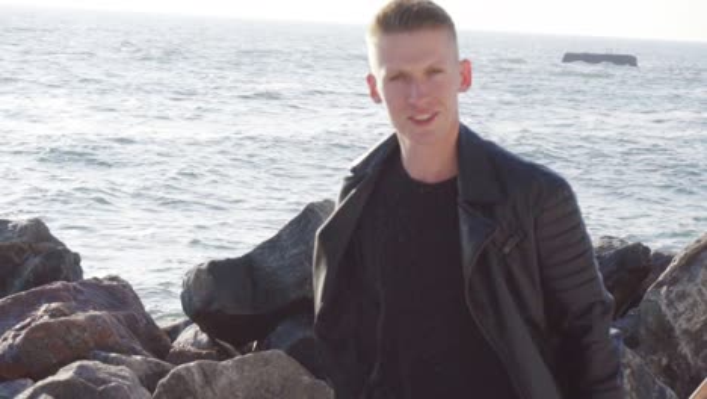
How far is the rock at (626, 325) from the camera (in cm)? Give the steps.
Opposite edges: (633, 308), (633, 348)
Physical span ~ 26.7 cm
Span in pixels = 348 - 308 = 40 px
Focal length ~ 1150 px
Distance from the camera = focal length * physical span / span in pixels = 1150 * 26.7 / 40 = 767.6 cm
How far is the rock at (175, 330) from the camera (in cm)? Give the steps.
Opposite edges: (170, 341), (192, 321)
Physical span ~ 24.8 cm
Span in pixels = sqrt((192 - 170)**2 + (341 - 321)**2) = 30 px
Distance from the camera = focal length * physical span / span in pixels = 1150 * 24.8 / 30 = 950.7 cm
